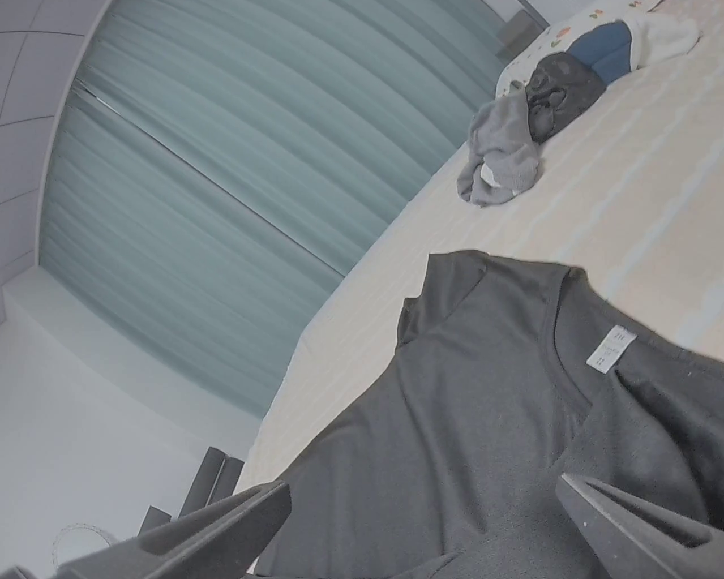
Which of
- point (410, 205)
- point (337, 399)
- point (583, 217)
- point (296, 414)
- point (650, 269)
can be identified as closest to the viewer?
point (650, 269)

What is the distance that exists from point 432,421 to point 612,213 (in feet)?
0.847

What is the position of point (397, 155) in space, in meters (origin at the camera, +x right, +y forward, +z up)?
(0.176, 1.570, 0.738)

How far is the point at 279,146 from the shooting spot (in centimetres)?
160.8

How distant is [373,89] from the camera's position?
144.3 centimetres

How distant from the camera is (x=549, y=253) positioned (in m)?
0.258

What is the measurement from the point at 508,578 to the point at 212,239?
2121 mm

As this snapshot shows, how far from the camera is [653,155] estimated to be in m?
0.193

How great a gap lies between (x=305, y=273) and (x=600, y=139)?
174.1cm

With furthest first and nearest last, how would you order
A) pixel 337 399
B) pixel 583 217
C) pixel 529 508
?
1. pixel 337 399
2. pixel 583 217
3. pixel 529 508

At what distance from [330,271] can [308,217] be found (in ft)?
1.155

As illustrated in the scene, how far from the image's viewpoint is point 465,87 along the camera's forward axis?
54.67 inches

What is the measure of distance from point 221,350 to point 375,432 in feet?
7.355

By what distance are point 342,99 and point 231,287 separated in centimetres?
135.7

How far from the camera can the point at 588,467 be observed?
9.9 cm

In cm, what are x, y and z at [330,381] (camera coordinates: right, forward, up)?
(-7.2, 62.0, -19.7)

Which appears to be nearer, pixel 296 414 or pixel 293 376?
pixel 296 414

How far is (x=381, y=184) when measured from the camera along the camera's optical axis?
1640 millimetres

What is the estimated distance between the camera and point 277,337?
2.131 m

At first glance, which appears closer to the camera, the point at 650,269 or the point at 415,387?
the point at 650,269

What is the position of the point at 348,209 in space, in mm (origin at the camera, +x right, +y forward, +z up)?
(-84, 1716, 461)

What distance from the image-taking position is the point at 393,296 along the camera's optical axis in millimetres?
606

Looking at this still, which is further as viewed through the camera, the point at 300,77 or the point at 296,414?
the point at 300,77
